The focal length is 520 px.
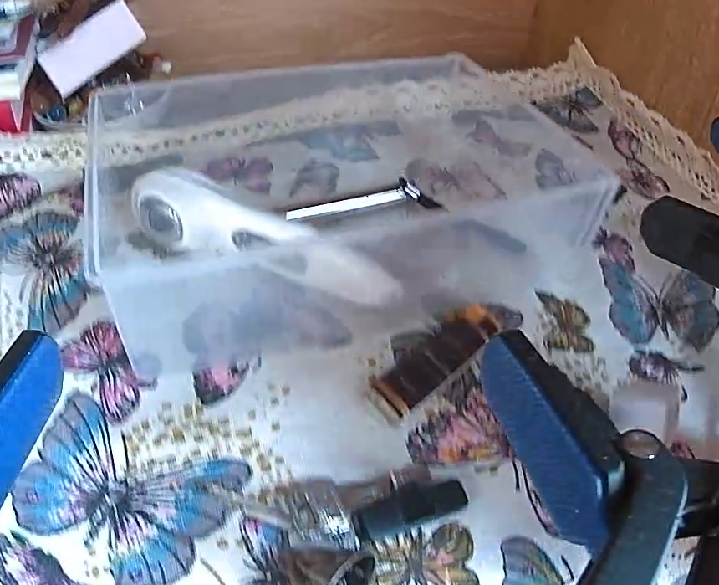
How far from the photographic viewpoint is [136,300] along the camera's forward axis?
0.173 m

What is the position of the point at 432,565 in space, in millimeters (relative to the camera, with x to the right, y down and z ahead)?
(32, 107, 179)

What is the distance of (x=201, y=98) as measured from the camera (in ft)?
0.973

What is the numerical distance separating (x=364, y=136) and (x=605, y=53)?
279mm

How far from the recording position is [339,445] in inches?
8.33

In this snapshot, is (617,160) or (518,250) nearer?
(518,250)

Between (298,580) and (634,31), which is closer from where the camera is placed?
(298,580)

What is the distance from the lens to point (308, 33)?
1.354 feet

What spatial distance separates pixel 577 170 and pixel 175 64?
322 mm

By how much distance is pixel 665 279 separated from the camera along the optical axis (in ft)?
0.996

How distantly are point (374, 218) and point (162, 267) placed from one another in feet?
0.558

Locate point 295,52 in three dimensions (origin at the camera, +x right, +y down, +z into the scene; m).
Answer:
(-0.054, -0.213, 0.420)

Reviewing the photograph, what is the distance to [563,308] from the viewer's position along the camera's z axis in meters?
0.282

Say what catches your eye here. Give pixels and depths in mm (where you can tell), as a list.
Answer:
- brown battery [441, 349]: 241 mm
- clear box [566, 207]

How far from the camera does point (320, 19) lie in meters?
0.407

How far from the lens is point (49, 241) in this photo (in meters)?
0.251

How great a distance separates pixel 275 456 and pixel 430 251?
0.351 feet

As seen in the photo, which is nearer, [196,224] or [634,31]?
[196,224]
